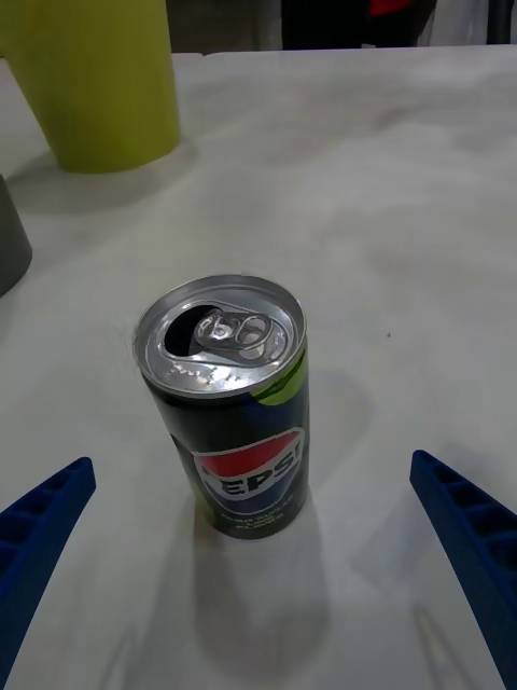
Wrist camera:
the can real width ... 4.7 cm
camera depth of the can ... 11.3 cm
